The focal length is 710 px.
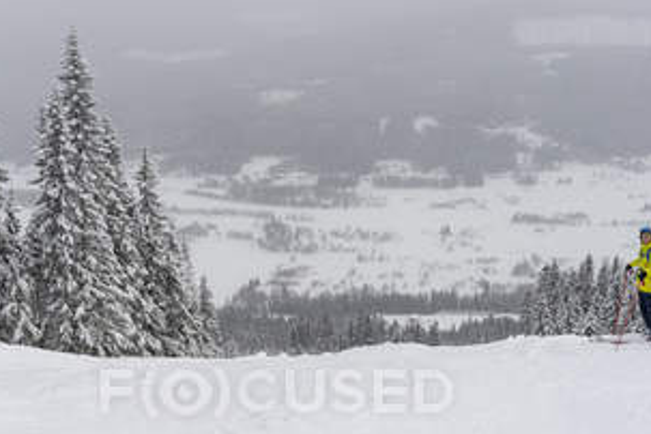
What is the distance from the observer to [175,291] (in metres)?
34.1

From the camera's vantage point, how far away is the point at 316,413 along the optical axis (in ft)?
27.0

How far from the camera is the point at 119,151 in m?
31.4

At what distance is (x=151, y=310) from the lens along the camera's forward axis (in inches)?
1189

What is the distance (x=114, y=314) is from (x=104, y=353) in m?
1.63

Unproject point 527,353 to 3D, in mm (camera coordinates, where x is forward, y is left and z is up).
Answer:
(11308, -3157, -2164)

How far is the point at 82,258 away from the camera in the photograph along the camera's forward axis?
26.5 metres

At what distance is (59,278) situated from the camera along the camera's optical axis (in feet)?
86.0

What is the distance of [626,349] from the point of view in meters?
11.5

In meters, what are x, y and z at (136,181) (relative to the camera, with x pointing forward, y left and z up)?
(32.82, 8.87, 1.63)

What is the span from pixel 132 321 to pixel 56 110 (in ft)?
28.3

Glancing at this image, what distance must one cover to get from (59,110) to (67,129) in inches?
30.3

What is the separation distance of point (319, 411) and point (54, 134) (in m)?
21.4

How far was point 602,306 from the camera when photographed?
5610 cm

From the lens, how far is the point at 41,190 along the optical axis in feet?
86.9

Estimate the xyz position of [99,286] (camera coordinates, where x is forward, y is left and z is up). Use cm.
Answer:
(2642, 862, -266)
